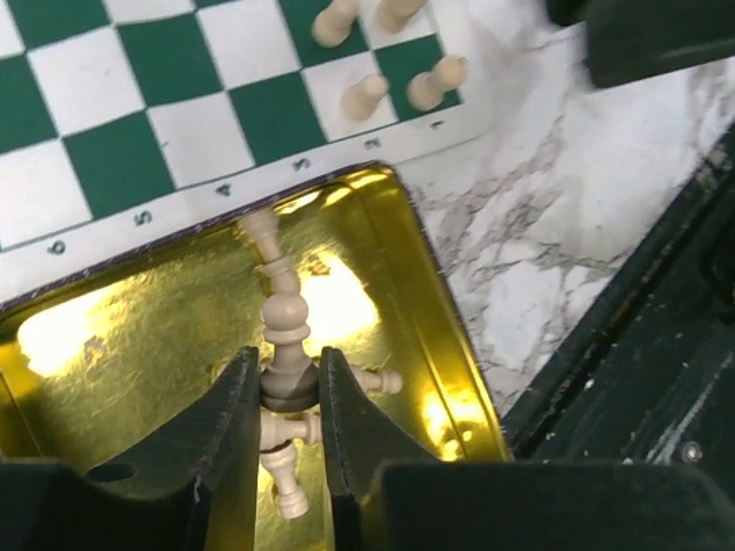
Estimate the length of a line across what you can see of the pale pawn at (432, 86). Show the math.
Physical span ≈ 3.4 cm
Edges: (409, 102), (467, 63)
Span in the image = √((467 - 409)² + (102 - 63)²) = 70 px
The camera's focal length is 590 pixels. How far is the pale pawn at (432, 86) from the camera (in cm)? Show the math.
Depth = focal length × physical span / span in the image = 590 × 3.4 / 70 = 28.7 cm
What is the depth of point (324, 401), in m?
0.106
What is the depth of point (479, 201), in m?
0.296
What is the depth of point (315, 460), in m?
0.265
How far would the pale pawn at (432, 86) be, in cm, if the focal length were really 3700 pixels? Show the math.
Depth = focal length × physical span / span in the image = 3700 × 3.4 / 70 = 179.7 cm
